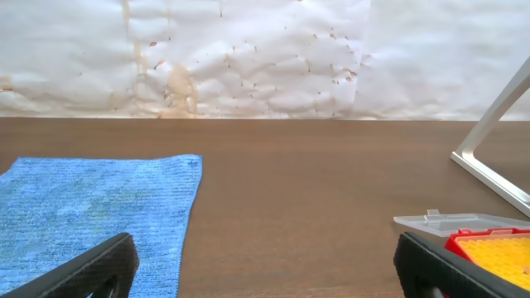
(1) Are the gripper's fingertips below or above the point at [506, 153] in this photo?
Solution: Below
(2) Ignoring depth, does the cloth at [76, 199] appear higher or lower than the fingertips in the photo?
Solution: Higher
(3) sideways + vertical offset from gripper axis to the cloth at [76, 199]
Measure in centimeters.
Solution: Left by 25.9 cm; down by 14.5 cm
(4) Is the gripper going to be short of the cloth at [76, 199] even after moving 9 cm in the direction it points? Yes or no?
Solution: Yes
